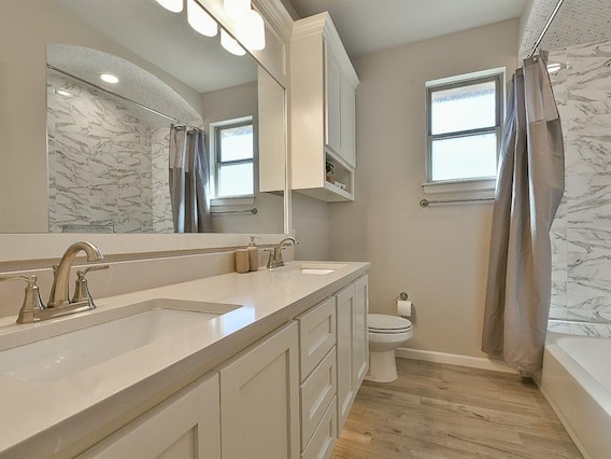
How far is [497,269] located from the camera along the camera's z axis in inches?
83.1

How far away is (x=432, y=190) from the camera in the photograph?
2379 mm

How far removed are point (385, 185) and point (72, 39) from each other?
2.18 metres

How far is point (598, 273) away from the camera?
2.06 m

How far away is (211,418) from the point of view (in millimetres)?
533

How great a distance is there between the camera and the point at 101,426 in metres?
0.35

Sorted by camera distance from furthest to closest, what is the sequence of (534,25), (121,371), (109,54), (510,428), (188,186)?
(534,25) → (510,428) → (188,186) → (109,54) → (121,371)

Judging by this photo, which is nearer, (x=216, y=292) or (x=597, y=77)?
(x=216, y=292)

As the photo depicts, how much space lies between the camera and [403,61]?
2.50m

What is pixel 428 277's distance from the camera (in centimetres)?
241

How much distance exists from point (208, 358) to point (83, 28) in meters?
1.00

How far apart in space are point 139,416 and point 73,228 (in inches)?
25.3

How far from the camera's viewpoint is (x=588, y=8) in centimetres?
175

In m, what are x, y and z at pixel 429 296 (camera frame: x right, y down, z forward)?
(1.01, 0.55, 2.41)

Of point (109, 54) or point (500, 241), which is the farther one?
point (500, 241)

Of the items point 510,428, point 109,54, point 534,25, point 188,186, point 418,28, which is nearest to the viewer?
point 109,54

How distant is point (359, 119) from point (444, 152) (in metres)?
0.78

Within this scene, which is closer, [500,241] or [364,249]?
[500,241]

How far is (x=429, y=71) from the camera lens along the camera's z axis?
2.42 meters

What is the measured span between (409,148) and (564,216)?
122cm

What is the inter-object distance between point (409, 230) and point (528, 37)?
60.8 inches

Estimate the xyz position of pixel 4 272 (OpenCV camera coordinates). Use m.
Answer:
(-0.68, 0.10, 0.68)

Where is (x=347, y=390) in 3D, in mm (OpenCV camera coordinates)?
(207, 778, 1442)
